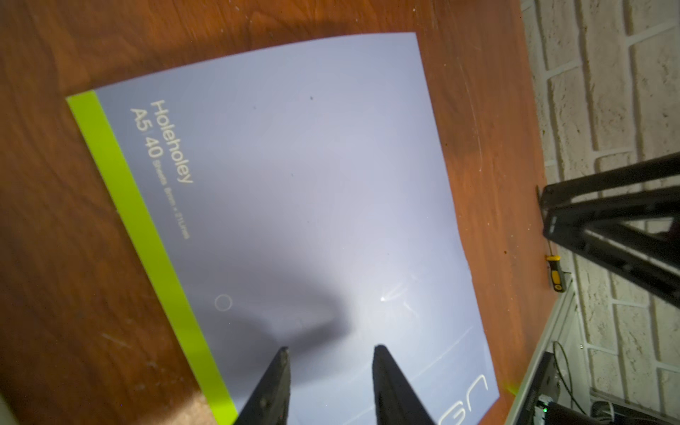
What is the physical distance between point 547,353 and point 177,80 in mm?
533

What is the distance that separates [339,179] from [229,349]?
0.302ft

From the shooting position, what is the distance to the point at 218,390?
105mm

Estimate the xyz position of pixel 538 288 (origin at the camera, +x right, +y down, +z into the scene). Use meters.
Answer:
(0.318, 0.104, 0.371)

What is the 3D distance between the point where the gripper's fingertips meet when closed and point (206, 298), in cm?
5.9

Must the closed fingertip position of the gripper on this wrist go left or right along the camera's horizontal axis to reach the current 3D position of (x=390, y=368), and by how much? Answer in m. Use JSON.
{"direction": "right", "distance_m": 0.018}

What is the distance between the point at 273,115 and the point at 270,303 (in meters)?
0.09

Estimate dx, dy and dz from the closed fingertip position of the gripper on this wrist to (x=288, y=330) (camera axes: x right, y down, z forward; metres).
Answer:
(-0.024, 0.004, 0.028)

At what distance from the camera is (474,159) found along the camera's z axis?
25.6 centimetres

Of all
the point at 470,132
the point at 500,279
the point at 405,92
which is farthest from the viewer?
the point at 500,279

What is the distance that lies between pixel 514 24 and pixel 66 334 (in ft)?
1.79

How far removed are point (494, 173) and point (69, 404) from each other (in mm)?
364

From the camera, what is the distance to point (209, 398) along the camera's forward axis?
103 mm

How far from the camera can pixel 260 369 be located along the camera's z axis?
115mm

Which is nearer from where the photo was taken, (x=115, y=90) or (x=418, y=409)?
(x=418, y=409)

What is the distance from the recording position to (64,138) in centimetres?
8.1

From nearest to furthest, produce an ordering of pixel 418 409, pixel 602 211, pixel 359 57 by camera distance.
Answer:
pixel 418 409 → pixel 602 211 → pixel 359 57

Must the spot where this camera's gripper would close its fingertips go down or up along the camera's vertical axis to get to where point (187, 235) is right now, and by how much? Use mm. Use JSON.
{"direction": "up", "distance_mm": 43}

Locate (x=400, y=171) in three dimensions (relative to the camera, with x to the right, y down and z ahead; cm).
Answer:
(4.2, -2.8, 15.3)

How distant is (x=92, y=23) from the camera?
8.7 cm

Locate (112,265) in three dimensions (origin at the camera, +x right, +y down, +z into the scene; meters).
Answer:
(-0.081, 0.016, 0.087)

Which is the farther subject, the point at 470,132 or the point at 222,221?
the point at 470,132

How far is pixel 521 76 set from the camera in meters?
0.37

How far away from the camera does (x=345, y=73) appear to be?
0.14m

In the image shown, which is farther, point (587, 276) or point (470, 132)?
point (587, 276)

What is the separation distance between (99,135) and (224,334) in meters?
0.09

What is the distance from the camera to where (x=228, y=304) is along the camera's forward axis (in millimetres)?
108
